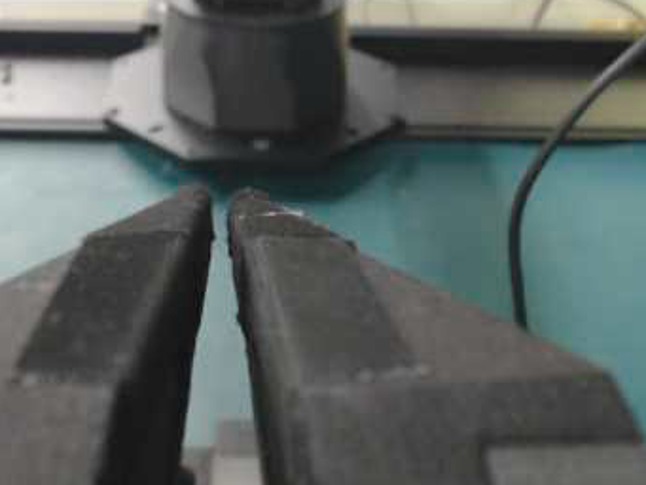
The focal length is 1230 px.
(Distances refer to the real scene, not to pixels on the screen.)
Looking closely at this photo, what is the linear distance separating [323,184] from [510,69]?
23.8 centimetres

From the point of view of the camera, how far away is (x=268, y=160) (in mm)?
742

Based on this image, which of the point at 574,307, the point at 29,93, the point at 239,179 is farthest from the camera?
the point at 29,93

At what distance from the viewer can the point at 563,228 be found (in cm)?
75.0

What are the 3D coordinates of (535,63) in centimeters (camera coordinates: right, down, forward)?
(16.1, -13.6, 93.8)

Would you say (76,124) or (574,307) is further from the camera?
(76,124)

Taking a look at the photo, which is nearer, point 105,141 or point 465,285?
point 465,285

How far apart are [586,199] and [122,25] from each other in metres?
0.372

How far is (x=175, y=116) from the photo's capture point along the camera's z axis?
30.37 inches

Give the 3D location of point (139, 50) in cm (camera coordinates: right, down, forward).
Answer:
(-13.7, -14.3, 90.6)

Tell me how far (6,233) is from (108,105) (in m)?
0.126

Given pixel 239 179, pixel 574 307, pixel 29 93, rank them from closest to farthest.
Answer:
pixel 574 307 → pixel 239 179 → pixel 29 93

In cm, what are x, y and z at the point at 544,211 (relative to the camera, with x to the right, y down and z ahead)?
(13.6, -1.9, 76.6)

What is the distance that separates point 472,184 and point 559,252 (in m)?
0.079

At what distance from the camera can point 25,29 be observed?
0.903 metres

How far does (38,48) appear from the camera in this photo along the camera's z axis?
90.7 cm

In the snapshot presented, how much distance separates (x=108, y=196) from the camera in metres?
0.744

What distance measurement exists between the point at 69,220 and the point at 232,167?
105mm

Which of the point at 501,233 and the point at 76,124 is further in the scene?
the point at 76,124

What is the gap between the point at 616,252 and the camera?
2.398ft

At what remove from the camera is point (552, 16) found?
108.6cm

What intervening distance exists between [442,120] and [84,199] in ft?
0.844

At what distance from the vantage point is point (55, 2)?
1.034 meters
